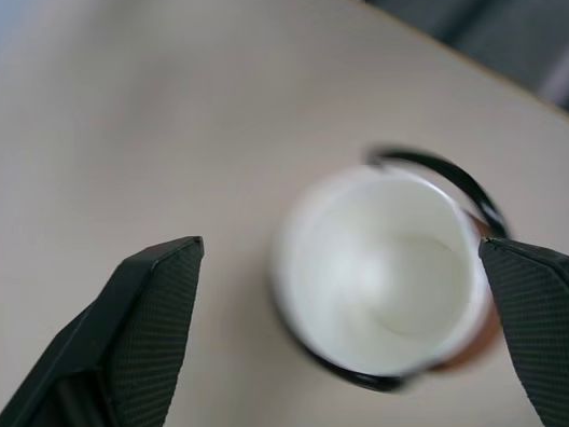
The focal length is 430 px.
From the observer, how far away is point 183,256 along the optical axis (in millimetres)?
91

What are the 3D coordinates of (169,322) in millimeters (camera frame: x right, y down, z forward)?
(-22, 21, 80)

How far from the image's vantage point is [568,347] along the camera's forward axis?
0.069 meters

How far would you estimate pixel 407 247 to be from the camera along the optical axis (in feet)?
0.764

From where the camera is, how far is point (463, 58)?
10.98 inches

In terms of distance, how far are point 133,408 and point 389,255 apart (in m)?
0.189

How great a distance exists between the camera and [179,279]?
8.8cm

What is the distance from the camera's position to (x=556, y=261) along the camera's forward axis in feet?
0.248

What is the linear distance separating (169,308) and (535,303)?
7.0 centimetres

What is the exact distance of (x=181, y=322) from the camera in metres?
0.088

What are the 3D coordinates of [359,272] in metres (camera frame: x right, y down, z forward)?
(0.042, 0.033, 0.237)

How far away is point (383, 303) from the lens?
23.6cm

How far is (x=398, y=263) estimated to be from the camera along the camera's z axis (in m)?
0.237

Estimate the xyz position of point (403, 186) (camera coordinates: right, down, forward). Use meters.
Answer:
(0.054, -0.012, 0.191)

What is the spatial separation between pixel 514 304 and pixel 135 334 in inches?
2.94
